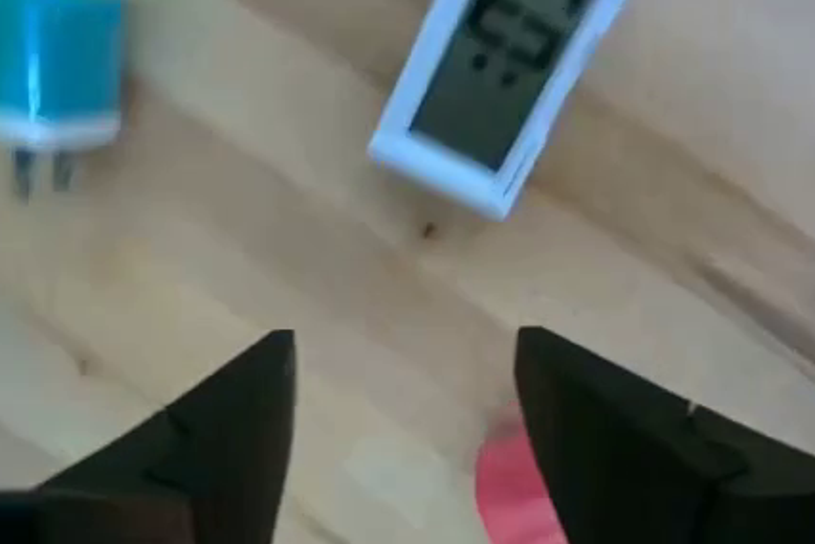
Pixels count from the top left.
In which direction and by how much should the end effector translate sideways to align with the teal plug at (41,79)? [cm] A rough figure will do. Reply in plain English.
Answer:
To be in line with the teal plug at (41,79), the fingertips should slide 8 centimetres to the left.
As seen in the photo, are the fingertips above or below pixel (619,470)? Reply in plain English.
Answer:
The fingertips appear above pixel (619,470) in the photo.
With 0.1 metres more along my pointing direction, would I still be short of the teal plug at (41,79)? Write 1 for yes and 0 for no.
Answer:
0
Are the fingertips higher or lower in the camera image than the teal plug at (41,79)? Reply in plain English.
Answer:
In the camera image, the fingertips appear lower than the teal plug at (41,79).
